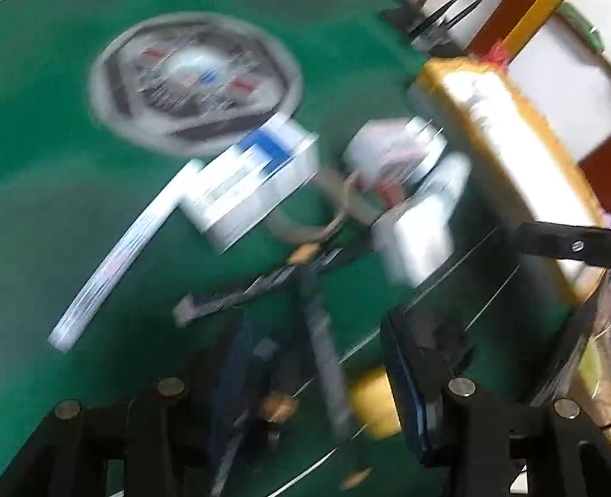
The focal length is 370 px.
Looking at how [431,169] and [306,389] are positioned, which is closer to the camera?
[306,389]

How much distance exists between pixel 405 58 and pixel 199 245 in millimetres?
352

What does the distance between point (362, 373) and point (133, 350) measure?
13.9 cm

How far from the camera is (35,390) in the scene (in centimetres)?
15.4

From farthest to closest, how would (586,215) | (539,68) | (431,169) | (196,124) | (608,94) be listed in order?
(539,68) → (608,94) → (586,215) → (431,169) → (196,124)

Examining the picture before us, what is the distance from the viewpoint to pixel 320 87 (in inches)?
12.70

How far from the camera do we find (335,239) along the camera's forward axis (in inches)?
9.87

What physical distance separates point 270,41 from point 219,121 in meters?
0.133

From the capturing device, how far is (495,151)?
294 mm

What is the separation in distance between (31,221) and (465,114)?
0.366 meters

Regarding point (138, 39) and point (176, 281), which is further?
point (138, 39)

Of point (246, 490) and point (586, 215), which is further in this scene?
point (586, 215)

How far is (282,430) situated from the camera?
193mm

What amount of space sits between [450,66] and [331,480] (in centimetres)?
41.1

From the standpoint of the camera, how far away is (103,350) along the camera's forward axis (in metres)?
0.178

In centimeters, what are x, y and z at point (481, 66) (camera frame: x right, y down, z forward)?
(22.9, -23.2, 39.4)

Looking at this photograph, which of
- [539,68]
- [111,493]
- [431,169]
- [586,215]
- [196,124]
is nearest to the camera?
[111,493]

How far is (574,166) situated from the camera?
1.233 ft

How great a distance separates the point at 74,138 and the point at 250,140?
139 mm

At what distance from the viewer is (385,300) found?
0.250m

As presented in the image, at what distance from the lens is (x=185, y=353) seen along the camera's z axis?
0.194m

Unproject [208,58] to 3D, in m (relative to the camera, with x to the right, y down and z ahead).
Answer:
(-0.090, -0.171, 0.293)

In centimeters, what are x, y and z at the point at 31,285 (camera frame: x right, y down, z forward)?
(-16.5, 2.6, 17.5)
